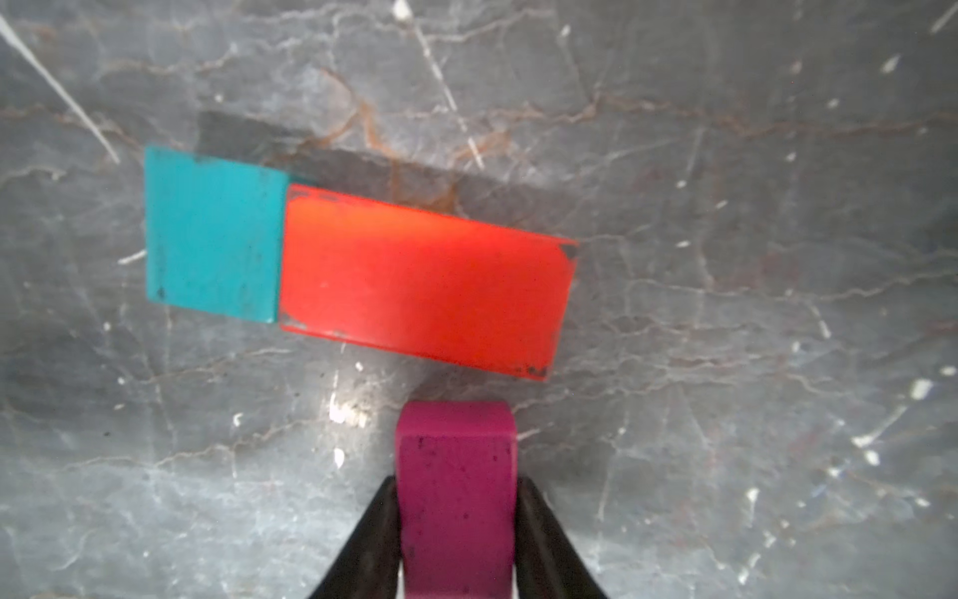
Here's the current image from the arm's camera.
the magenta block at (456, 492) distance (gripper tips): 0.02 m
